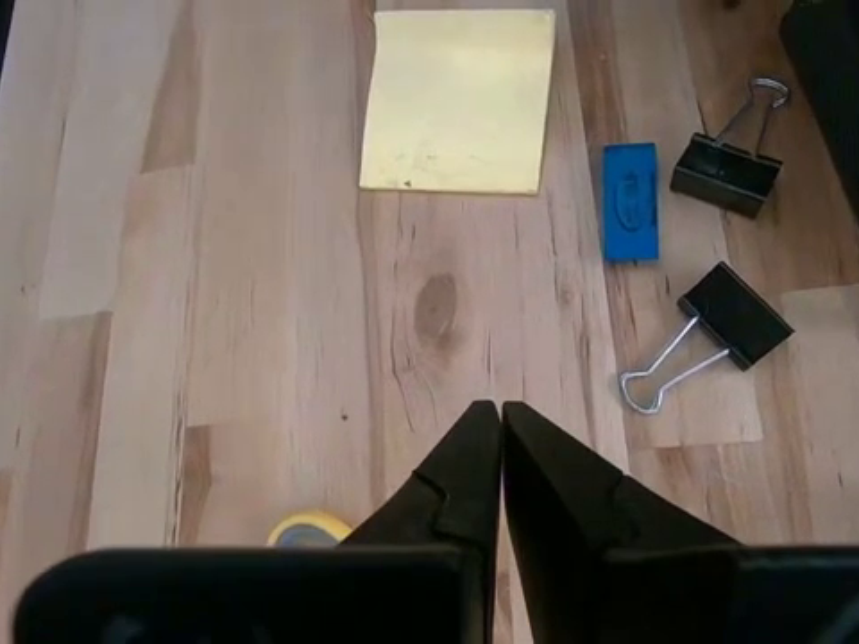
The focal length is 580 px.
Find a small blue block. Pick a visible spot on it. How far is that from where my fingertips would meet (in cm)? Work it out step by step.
Where the fingertips would meet: at (505, 423), depth ≈ 10.9 cm
Small blue block: at (630, 197), depth ≈ 21.4 cm
Forward = object depth - fingertip depth = 21.4 - 10.9 = 10.5 cm
Right of the fingertips ≈ 5.7 cm
Down from the fingertips ≈ -6.5 cm
Total distance = √(forward² + right² + down²) = √(10.5² + 5.7² + (-6.5)²) = 13.6 cm
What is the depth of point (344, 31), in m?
0.28
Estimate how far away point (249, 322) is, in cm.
24.7
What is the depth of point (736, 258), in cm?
20.6
